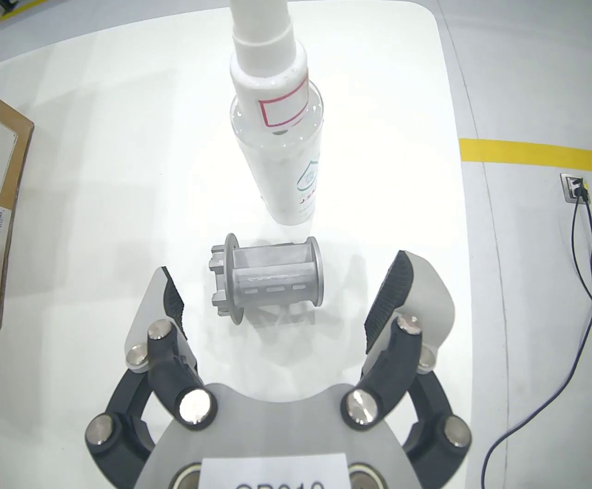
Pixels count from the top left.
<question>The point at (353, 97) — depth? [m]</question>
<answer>0.197 m from the camera.</answer>
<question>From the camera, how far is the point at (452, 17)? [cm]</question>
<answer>Estimated at 97.2 cm.</answer>
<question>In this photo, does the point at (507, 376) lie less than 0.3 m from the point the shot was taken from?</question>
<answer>no</answer>
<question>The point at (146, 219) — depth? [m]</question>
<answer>About 0.195 m.</answer>
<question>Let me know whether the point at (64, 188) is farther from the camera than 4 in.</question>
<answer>yes</answer>
